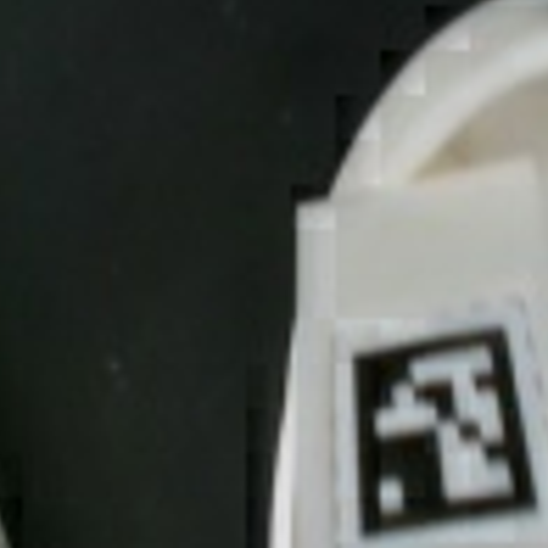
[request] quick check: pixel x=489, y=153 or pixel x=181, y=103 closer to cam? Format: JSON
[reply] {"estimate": "pixel x=489, y=153"}
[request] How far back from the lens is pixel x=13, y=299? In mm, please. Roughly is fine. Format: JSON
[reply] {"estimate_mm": 177}
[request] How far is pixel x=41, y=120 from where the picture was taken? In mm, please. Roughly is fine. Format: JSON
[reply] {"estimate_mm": 171}
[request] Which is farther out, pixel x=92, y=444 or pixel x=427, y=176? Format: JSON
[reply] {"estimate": "pixel x=92, y=444"}
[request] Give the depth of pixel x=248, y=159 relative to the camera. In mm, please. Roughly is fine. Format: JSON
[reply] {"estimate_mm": 168}
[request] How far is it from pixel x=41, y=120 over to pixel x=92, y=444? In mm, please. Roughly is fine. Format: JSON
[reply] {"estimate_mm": 38}
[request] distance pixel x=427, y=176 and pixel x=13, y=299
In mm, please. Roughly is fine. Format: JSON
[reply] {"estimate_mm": 86}
